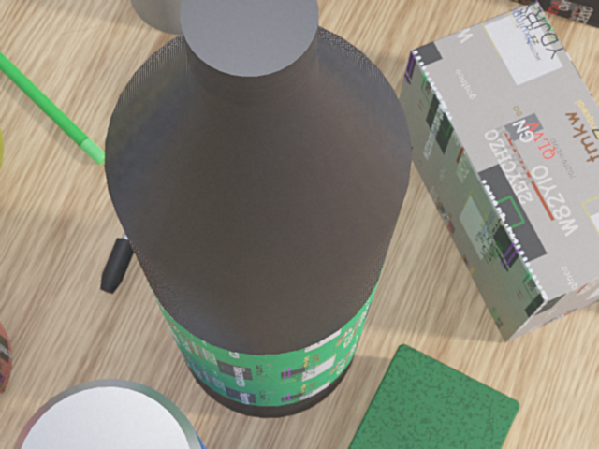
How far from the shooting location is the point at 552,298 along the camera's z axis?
447mm

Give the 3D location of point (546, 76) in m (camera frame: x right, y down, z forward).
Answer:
(0.111, -0.067, 0.478)

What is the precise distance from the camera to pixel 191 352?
411mm

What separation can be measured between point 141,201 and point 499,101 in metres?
0.23

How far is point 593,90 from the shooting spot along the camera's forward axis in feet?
1.86

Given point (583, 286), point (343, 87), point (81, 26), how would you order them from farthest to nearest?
point (81, 26), point (583, 286), point (343, 87)

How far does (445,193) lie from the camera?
0.52 metres

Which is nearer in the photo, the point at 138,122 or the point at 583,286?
the point at 138,122

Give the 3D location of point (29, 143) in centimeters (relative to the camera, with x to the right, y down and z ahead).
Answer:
(-14.1, -4.2, 55.5)

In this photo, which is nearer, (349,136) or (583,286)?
(349,136)

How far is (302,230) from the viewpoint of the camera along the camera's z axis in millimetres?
276

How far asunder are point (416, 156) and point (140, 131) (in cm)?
28.2

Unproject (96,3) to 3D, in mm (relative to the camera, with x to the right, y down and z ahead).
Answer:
(-111, -121, 581)

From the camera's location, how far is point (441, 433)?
18.67 inches

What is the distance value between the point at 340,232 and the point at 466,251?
252 mm

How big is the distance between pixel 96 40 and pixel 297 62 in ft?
1.21

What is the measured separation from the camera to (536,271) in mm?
450

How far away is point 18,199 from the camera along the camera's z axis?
0.55 metres

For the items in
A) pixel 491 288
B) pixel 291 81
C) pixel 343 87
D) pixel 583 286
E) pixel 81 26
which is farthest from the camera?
pixel 81 26

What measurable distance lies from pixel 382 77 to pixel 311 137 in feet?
0.19

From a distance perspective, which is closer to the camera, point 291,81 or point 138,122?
point 291,81

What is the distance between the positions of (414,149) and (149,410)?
8.28 inches

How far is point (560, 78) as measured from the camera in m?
0.48
